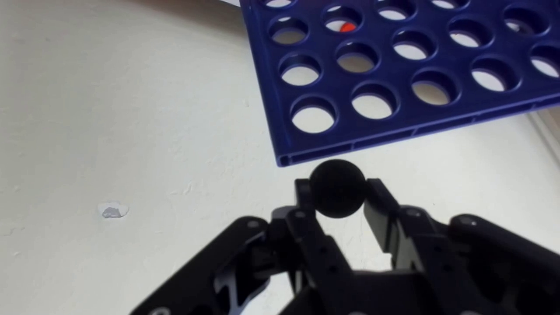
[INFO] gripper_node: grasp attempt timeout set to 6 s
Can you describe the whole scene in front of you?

A dark, jointed gripper reaches in from the bottom of the view, with a dark round object at its fingertips. Beyond it is a blue plastic grid with rows of round holes, and a small red spot shows through one of them. The background is a pale, off-white surface with a small chipped or grey mark on the left.

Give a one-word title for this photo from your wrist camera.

Gripping

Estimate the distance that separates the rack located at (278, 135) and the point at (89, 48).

24.8 cm.

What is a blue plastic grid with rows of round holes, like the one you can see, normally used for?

Playing a four-in-a-row game

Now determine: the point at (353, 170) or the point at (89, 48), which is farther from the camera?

The point at (89, 48).

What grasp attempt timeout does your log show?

The log shows a grasp attempt timeout of 6 s.

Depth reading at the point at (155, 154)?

31.1 cm.

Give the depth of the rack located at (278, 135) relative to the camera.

17.1 cm.

